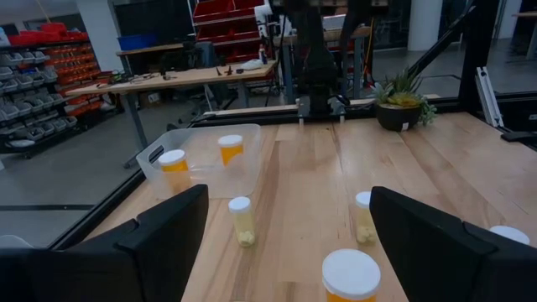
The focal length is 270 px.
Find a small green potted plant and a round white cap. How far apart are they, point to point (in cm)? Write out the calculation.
Small green potted plant: at (405, 108), depth ~ 57.8 cm
Round white cap: at (239, 204), depth ~ 32.8 cm
Offset in the image plane ~ 36.3 cm
Depth offset = 57.8 - 32.8 = 25.0 cm
Distance = sqrt(offset in the image plane**2 + depth offset**2) = sqrt(36.3**2 + 25.0**2) = 44.1 cm
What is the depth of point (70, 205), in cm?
229.8
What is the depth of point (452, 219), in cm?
7.5
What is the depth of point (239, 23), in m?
3.52
